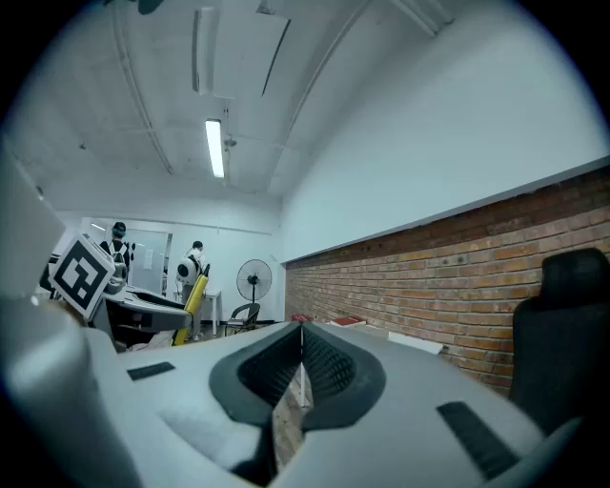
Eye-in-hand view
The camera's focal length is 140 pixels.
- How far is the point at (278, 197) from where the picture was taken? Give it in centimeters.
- 349.8 centimeters
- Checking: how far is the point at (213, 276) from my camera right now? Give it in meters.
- 2.667 meters
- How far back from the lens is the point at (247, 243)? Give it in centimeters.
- 304.6 centimeters
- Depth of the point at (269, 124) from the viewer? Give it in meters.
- 1.629 meters
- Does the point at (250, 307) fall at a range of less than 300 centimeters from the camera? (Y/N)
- Y
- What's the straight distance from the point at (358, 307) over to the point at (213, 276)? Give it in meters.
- 2.835 meters
